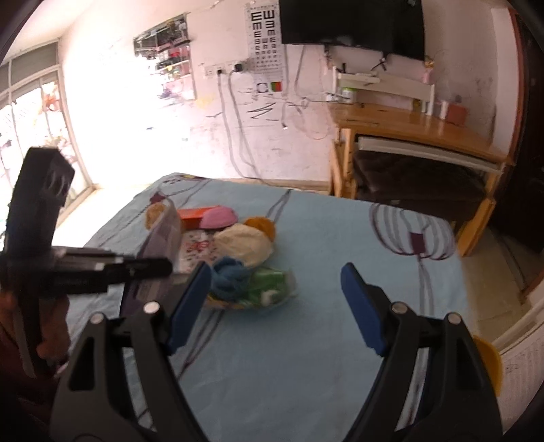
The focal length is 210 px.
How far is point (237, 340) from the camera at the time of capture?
16.0 centimetres

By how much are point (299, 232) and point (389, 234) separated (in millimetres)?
121

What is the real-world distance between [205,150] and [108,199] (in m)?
1.53

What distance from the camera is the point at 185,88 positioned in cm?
131.7

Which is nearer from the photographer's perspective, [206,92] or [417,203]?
[417,203]

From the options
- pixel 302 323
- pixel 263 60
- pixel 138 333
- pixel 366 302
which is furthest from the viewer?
pixel 263 60

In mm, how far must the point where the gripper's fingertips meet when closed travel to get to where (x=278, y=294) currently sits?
47

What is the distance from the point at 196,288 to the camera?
8.6cm

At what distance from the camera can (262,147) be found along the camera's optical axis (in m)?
1.52

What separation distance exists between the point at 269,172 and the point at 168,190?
51.73 inches

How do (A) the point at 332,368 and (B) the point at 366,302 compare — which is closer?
(B) the point at 366,302

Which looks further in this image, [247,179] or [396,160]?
[247,179]

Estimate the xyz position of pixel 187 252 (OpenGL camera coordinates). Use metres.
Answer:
(-0.099, -0.042, -0.216)

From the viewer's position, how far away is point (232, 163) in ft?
5.38

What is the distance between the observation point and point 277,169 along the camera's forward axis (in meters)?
1.62

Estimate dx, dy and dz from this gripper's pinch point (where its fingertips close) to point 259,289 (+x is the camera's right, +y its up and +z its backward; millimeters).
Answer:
(-14, -25, -36)

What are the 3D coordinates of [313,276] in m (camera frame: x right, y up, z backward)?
(0.040, -0.065, -0.211)

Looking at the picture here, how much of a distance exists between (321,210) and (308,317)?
0.521ft

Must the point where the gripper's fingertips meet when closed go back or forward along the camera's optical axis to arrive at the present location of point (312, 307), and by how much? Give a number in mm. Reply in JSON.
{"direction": "forward", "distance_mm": 54}

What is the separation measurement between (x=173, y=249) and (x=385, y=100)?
1.49 meters

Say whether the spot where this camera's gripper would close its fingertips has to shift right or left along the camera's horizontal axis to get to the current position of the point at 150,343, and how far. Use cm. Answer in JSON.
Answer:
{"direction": "left", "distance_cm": 4.1}

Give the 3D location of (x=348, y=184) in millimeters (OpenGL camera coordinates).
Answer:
(329, 135, -901)

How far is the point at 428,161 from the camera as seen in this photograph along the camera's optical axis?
99.1cm

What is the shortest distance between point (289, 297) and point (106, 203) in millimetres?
2646

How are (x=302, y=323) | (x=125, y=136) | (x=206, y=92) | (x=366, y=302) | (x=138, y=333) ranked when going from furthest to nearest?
(x=125, y=136), (x=206, y=92), (x=302, y=323), (x=366, y=302), (x=138, y=333)

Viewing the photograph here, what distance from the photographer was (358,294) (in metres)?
0.09

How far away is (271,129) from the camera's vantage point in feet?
4.67
